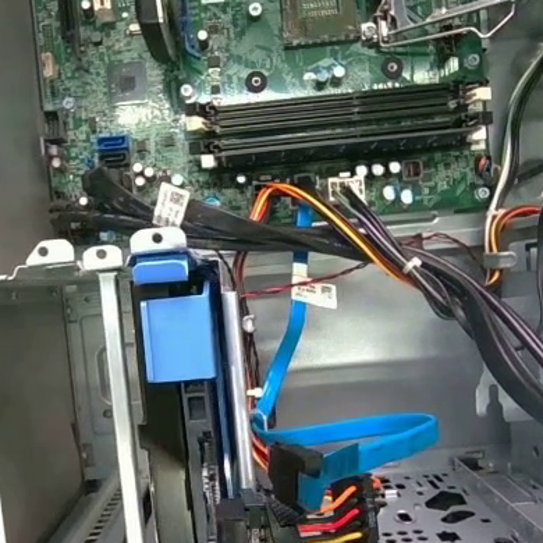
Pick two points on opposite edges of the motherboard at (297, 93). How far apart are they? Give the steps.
Real span ≈ 24.0 cm
Opposite edges: (42, 93), (488, 93)
Span in pixels = 488 - 42 = 446 px
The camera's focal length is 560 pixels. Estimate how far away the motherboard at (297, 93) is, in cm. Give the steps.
Depth = focal length * real span / span in pixels = 560 * 24.0 / 446 = 30.1 cm
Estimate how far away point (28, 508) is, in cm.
23.0
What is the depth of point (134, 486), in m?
0.179
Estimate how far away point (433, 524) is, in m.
0.258
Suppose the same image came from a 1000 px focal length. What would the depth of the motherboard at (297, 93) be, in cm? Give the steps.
Depth = focal length * real span / span in pixels = 1000 * 24.0 / 446 = 53.8 cm
